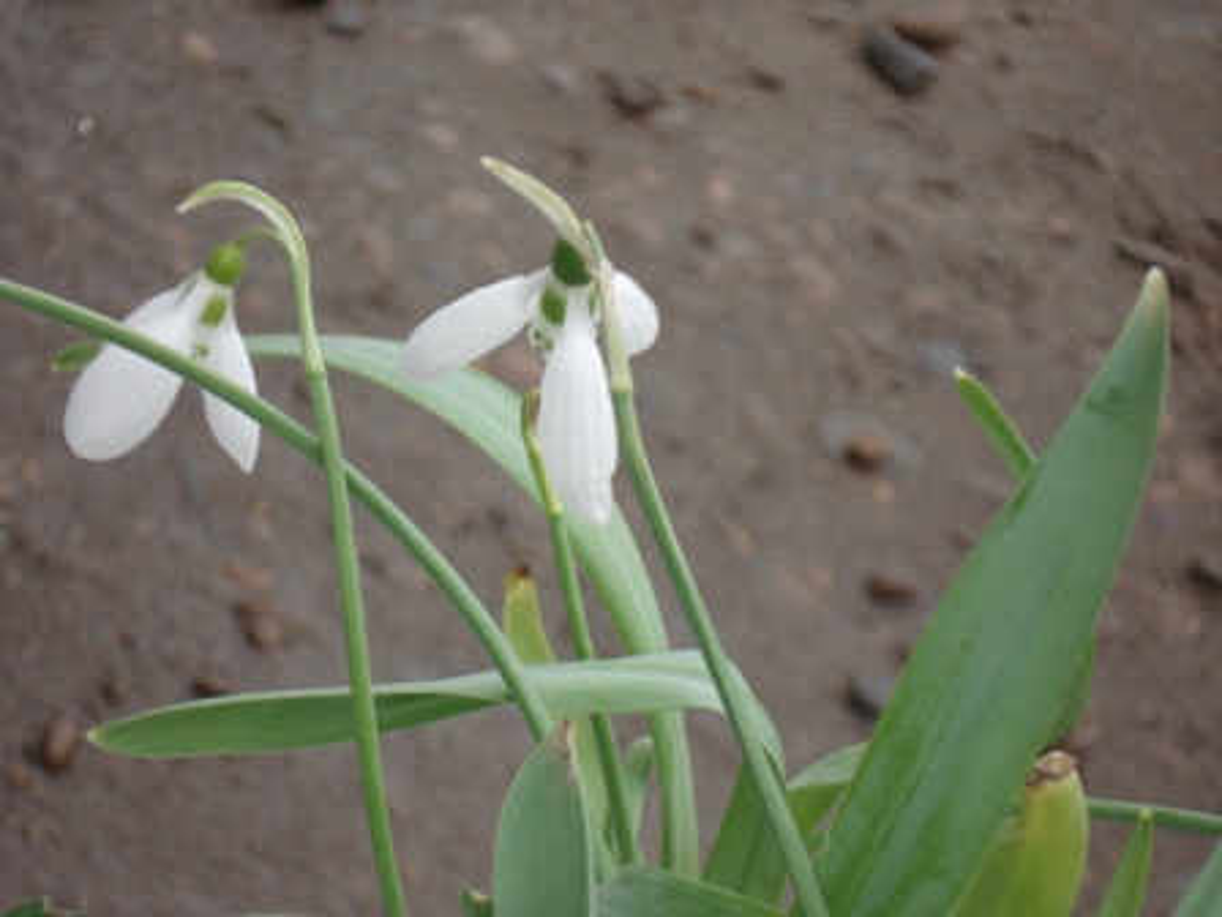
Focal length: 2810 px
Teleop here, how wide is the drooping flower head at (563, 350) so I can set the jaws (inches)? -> 0.9 in
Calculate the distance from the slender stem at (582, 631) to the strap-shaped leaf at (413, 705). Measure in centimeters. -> 1.9 cm
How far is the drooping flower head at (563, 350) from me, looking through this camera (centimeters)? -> 24.7 cm
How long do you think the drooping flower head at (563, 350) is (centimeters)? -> 3.3 cm
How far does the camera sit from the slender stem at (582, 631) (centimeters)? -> 29.0 cm
